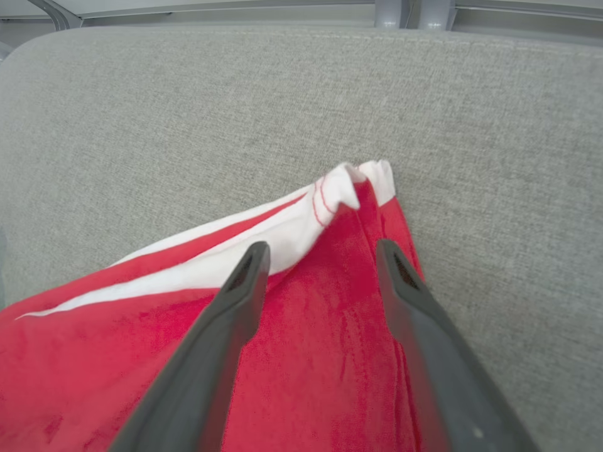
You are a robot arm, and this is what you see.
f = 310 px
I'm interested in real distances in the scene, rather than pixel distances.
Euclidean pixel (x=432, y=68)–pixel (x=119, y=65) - 24.0 centimeters
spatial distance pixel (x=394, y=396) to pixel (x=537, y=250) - 7.6 centimeters
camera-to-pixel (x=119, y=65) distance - 24.8 centimeters
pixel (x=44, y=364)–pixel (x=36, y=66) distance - 30.1 centimeters
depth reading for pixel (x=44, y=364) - 19.2 centimeters
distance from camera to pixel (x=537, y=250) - 11.2 centimeters
